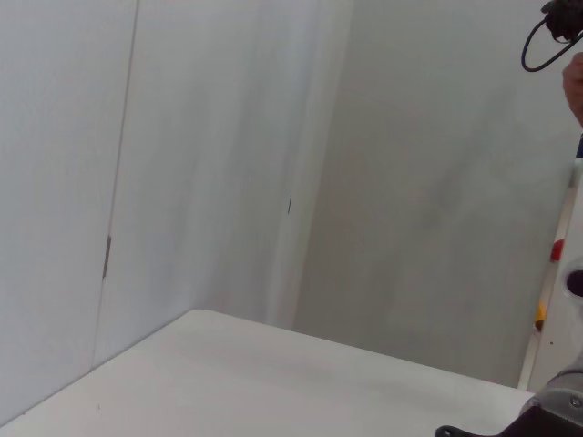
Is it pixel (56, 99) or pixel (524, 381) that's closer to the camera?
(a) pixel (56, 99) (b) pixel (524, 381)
(a)
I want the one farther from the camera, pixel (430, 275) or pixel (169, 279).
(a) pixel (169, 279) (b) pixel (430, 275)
(b)
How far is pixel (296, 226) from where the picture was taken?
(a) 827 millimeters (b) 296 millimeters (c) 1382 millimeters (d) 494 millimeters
(c)
